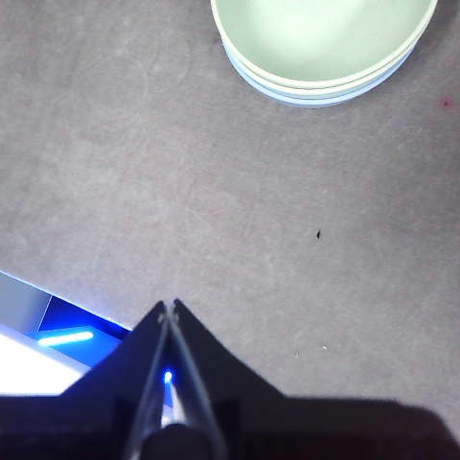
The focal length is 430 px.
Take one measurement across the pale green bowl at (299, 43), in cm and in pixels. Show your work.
Actual size: about 11.0 cm
Edge pixels: (226, 44), (410, 44)
Apparent size = 410 - 226 = 184 px
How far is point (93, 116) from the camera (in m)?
0.39
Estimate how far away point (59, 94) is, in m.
0.40
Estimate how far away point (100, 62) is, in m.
0.39
